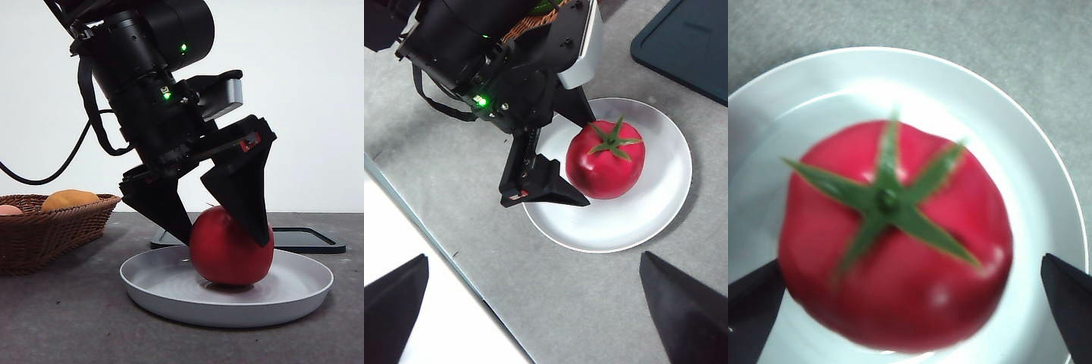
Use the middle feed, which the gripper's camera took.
Query: Looking at the image, how far left or right of the fingertips is the plate at pixel (626, 224)?
Result: 9.5 cm to the right
Query: Along the approach direction, how far is the tomato at pixel (604, 161) past the fingertips?
Result: approx. 18.6 cm
Query: Checking alignment with the tomato at pixel (604, 161): does the arm go left or right?
Result: right
Query: What advance is still needed to bring the fingertips level with the plate at pixel (626, 224)?
Result: approx. 21.0 cm
